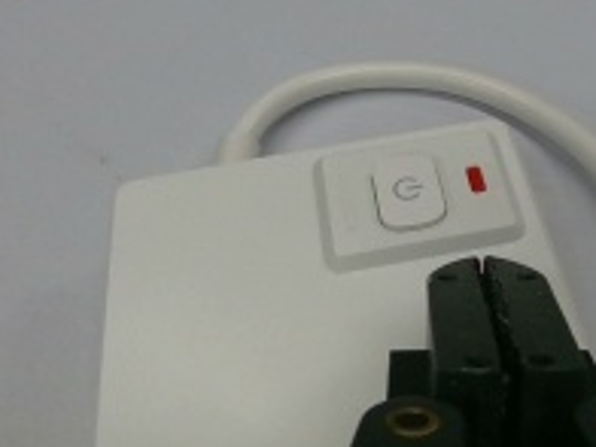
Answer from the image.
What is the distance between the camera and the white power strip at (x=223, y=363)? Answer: approx. 11.8 cm
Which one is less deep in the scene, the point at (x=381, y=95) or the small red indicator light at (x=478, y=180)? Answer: the small red indicator light at (x=478, y=180)
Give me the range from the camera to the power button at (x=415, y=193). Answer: approx. 12.8 cm
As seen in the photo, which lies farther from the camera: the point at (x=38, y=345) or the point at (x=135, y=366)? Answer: the point at (x=38, y=345)
